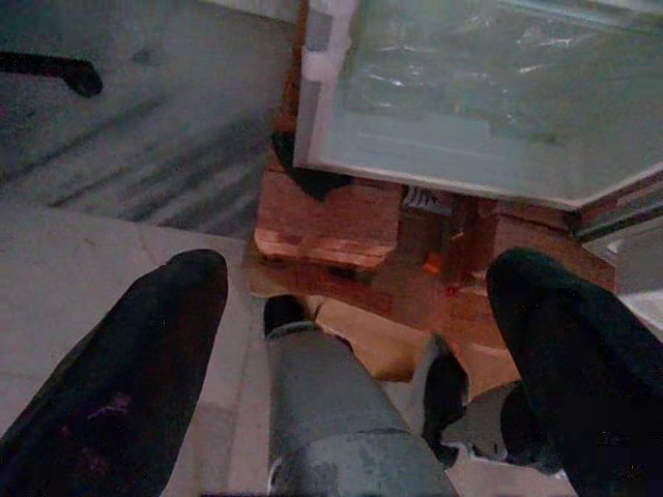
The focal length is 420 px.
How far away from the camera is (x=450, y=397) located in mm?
741

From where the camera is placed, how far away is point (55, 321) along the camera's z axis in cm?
71.1

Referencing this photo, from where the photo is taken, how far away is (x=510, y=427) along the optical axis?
0.428m

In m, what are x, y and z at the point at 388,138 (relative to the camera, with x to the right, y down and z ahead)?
(0.073, -0.153, 0.576)

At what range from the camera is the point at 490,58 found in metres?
0.493

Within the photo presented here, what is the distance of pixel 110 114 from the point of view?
2.535ft

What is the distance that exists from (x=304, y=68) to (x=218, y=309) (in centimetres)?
32.0

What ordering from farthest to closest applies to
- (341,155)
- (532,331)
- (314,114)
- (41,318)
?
1. (41,318)
2. (341,155)
3. (314,114)
4. (532,331)

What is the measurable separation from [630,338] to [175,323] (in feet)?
0.237

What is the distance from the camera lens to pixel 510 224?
2.143 feet

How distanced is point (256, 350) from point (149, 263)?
245 millimetres

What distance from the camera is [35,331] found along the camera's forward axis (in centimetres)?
70.6

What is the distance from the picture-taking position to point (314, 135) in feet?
1.632

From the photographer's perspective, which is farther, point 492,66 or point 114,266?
point 114,266

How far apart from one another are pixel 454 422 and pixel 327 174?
44.6 cm

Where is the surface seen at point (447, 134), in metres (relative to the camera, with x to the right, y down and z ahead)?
(0.155, -0.161, 0.585)

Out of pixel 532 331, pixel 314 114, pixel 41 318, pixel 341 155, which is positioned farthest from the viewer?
pixel 41 318

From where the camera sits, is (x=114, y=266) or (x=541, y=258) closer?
(x=541, y=258)

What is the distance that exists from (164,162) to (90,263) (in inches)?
8.75

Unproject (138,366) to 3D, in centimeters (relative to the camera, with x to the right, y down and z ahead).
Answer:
(-2.8, 1.7, 6.0)

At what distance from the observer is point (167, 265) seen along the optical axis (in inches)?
3.39

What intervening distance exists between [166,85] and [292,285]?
0.454m

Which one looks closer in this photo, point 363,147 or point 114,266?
point 363,147
